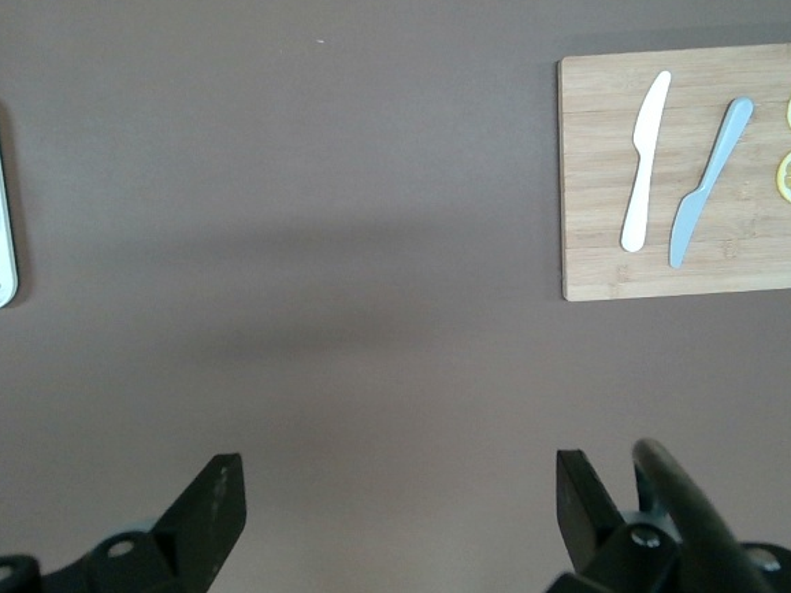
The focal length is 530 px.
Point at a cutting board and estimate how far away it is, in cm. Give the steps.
Position in the image: (595, 181)
Endpoints: (708, 48), (723, 292)
Apparent size = sqrt((723 - 708)**2 + (292 - 48)**2) = 244 px
Physical size ~ 23.8 cm
Depth = focal length * physical size / apparent size = 530 * 23.8 / 244 = 51.7 cm
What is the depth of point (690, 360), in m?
0.558
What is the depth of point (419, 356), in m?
0.557
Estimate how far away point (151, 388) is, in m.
0.563
